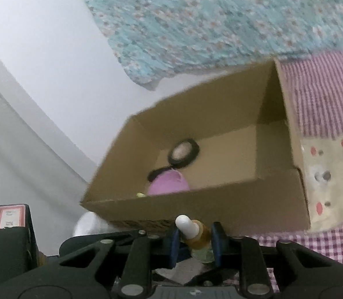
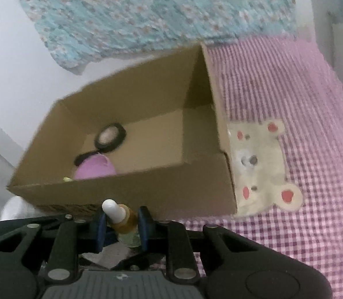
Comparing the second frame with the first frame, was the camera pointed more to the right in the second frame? yes
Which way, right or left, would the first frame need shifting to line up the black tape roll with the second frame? left
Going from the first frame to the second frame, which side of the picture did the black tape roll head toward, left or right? left
